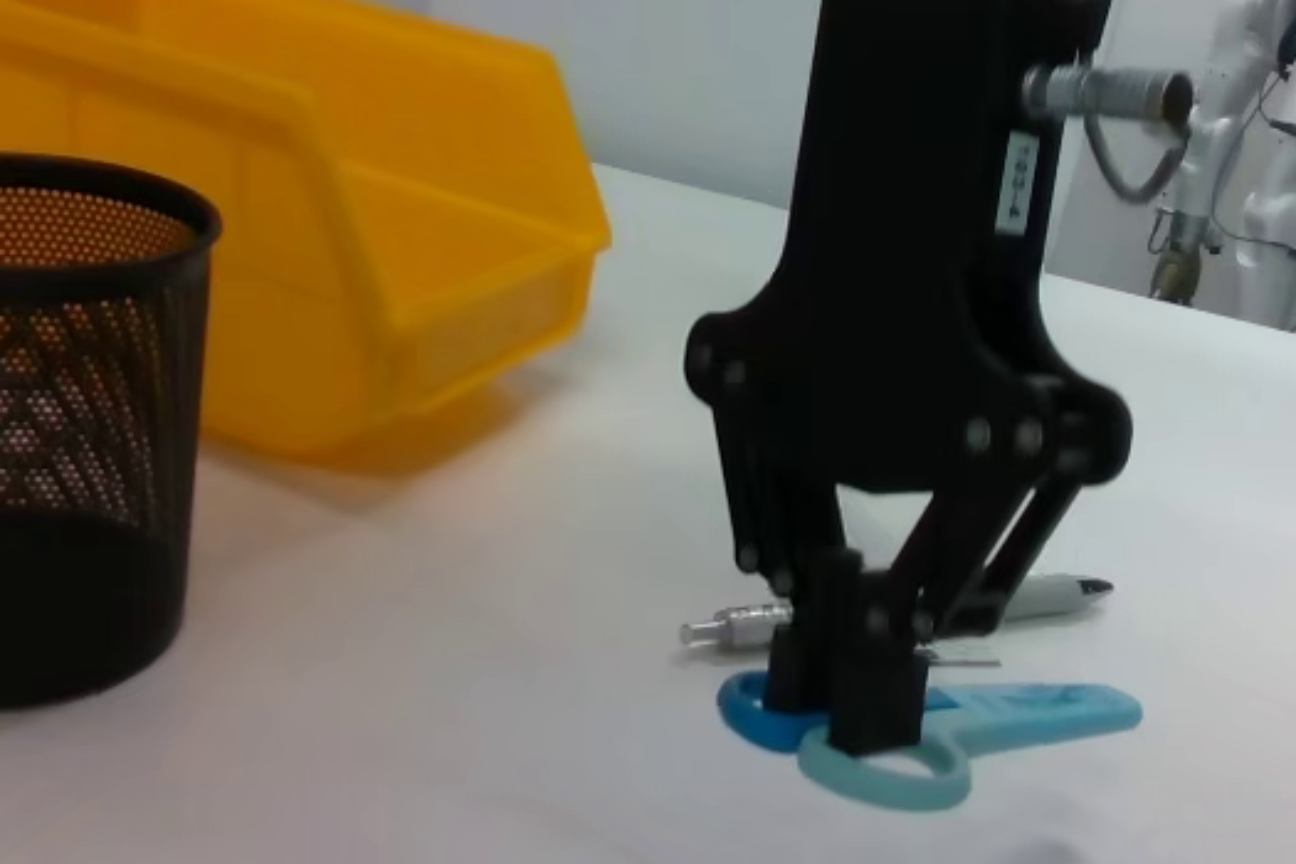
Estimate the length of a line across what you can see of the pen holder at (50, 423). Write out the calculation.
Physical size ≈ 12.8 cm
Edge pixels: (80, 161), (80, 697)
Apparent size = 697 - 161 = 536 px
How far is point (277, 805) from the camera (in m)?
0.32
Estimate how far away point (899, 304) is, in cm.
28.7
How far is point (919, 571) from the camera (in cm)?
29.3
